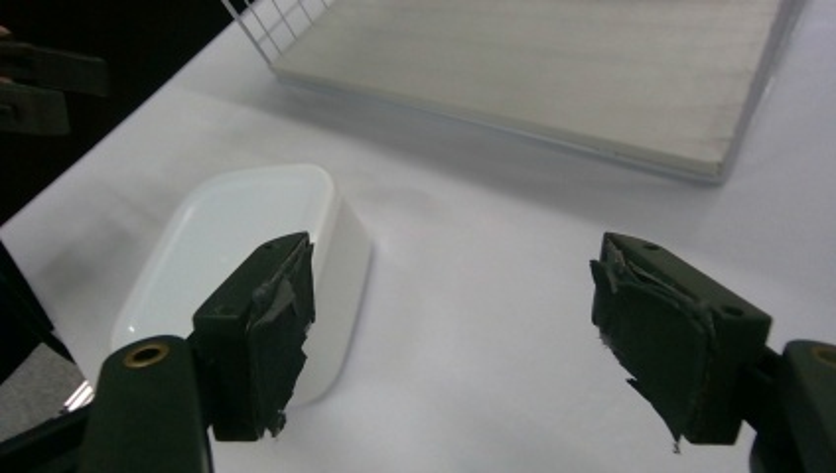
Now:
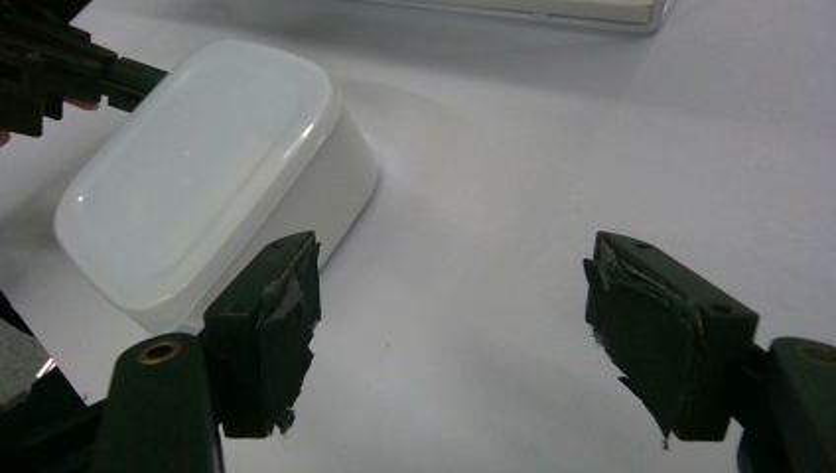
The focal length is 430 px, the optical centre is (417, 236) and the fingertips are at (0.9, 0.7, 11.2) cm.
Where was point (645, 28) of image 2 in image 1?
[712, 179]
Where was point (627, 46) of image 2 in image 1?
[694, 193]
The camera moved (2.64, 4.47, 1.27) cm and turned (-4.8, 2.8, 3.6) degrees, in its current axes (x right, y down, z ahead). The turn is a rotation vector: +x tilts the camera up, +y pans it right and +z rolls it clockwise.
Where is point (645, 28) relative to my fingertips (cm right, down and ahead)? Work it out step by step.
Same point in image 1: (712, 179)
Lens distortion: small
Without the rotation = (712, 179) rotated by (4.8, -2.8, -3.6) degrees = (681, 127)
Disparity in y = 127 - 28 = 99 px
Pixels from centre = 127 - 236 = -109 px
Depth = (focal length · move down - pixels from centre · move ahead) / disparity = (430 · 4.47 - (-109) · 1.27) / 99 = (1922.1 - (-138.43)) / 99 = 2060.53 / 99 = 20.8 cm
Right of the camera ≈ 11.2 cm
Down from the camera ≈ -10.2 cm
From the fingertips = (right, down, depth) - fingertips = (11.2, -10.2, 20.8) - (0.9, 0.7, 11.2) = (10.3, -10.9, 9.6) cm
If I closed now, would that point be between the fingertips? no
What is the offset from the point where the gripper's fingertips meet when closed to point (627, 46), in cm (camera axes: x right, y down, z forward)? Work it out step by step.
Same point in image 1: (694, 193)
Lens distortion: small
Without the rotation = (694, 193) rotated by (4.8, -2.8, -3.6) degrees = (664, 142)
Disparity in y = 142 - 46 = 96 px
Pixels from centre = 142 - 236 = -94 px
Depth = (focal length · move down - pixels from centre · move ahead) / disparity = (430 · 4.47 - (-94) · 1.27) / 96 = (1922.1 - (-119.38)) / 96 = 2041.48 / 96 = 21.3 cm
Right of the camera ≈ 10.5 cm
Down from the camera ≈ -9.5 cm
From the fingertips = (right, down, depth) - fingertips = (10.5, -9.5, 21.3) - (0.9, 0.7, 11.2) = (9.6, -10.2, 10.1) cm
If I closed now, would that point be between the fingertips? no
